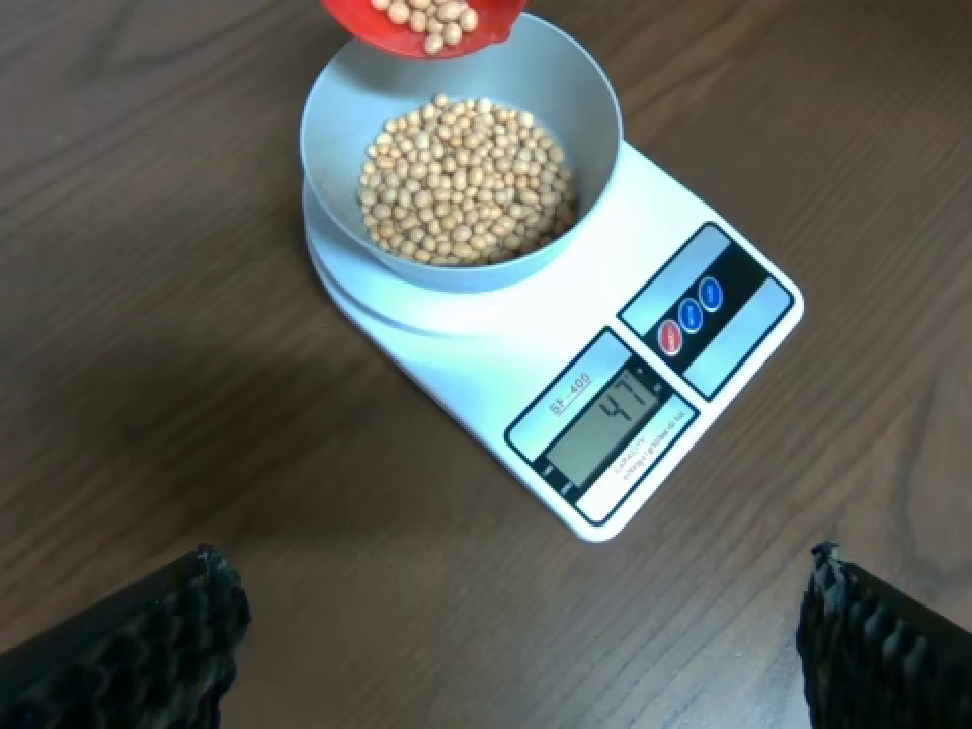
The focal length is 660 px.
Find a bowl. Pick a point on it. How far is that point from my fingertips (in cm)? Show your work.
Where the fingertips would meet: pixel (521, 598), depth ~ 9.5 cm
Bowl: pixel (537, 73), depth ~ 27.9 cm
Ahead = object depth - fingertip depth = 27.9 - 9.5 = 18.4 cm
Right of the fingertips ~ 0.5 cm
Down from the fingertips ~ -15.8 cm
Distance = sqrt(ahead**2 + right**2 + down**2) = sqrt(18.4**2 + 0.5**2 + (-15.8)**2) = 24.3 cm
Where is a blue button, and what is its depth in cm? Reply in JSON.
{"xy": [709, 286], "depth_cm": 29.9}
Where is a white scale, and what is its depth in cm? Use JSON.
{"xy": [588, 365], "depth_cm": 28.3}
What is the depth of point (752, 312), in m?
0.299
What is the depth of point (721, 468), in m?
0.291
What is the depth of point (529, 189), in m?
0.277
